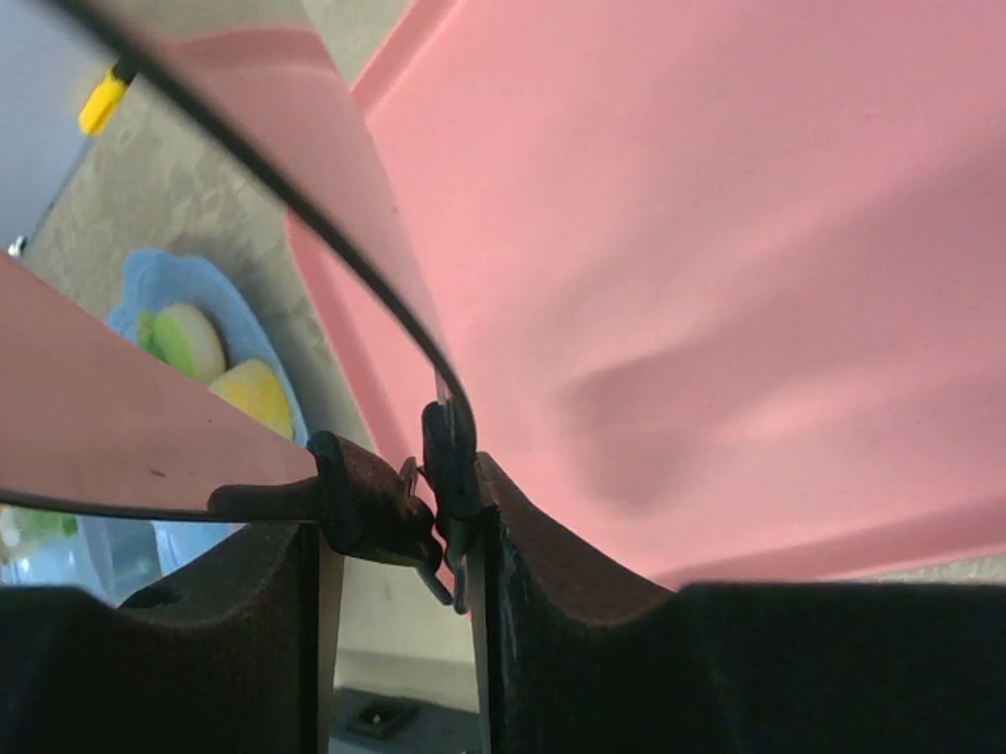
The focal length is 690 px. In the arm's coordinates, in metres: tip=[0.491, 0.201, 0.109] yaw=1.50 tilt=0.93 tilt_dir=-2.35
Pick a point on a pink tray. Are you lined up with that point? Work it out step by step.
Pink tray: at (731, 192)
Going straight down, the gripper lands at: (636, 360)
Gap right in the picture ≈ 0.021 m
Gap up in the picture ≈ 0.053 m
Picture right, in the arm's axes = (cos(yaw), sin(yaw)) = (cos(1.50), sin(1.50)) = (0.071, 0.997)
Picture up, in the arm's axes = (-sin(yaw), cos(yaw)) = (-0.997, 0.071)
Move = gap right * picture right + gap up * picture up = 0.021 * (0.071, 0.997) + 0.053 * (-0.997, 0.071) = (-0.051, 0.025) m
Goal = tip + move = (0.491, 0.201) + (-0.051, 0.025) = (0.440, 0.226) m
Length of the move = sqrt((-0.051)^2 + 0.025^2) = 0.057 m
Lined up (within 0.02 m)? 0.057 >= 0.02, so no
